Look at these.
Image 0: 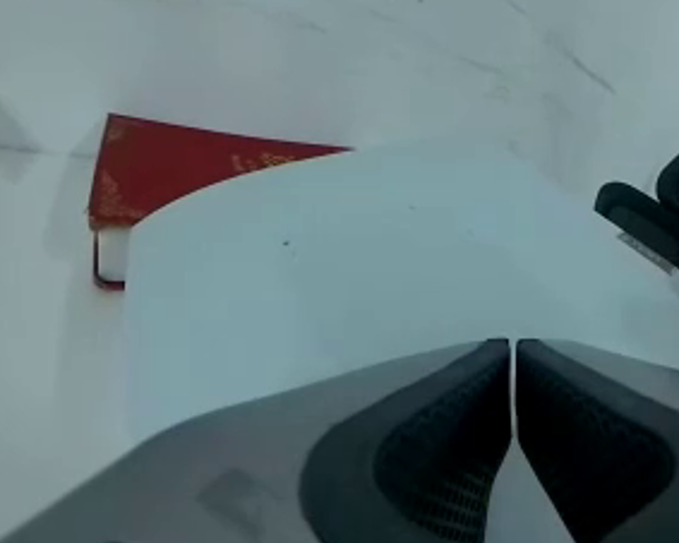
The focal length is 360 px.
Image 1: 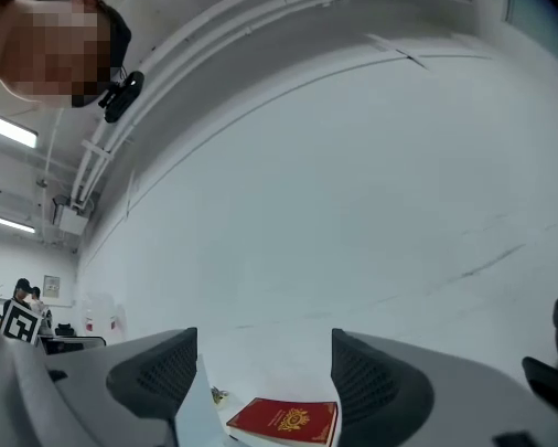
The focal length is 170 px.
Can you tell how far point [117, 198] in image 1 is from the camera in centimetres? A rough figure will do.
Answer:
~149 cm
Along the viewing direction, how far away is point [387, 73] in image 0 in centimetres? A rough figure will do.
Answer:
~40 cm
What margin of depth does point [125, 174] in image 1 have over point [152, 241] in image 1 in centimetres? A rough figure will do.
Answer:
~71 cm
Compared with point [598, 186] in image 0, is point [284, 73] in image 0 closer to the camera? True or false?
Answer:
true
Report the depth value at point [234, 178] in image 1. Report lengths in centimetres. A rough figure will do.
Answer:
~75 cm
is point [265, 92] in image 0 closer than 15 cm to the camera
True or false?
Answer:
false
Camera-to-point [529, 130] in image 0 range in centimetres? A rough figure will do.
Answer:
~60 cm
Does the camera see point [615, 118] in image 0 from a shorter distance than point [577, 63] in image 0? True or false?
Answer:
false
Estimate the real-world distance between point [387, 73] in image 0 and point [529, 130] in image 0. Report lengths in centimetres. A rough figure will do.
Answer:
~37 cm
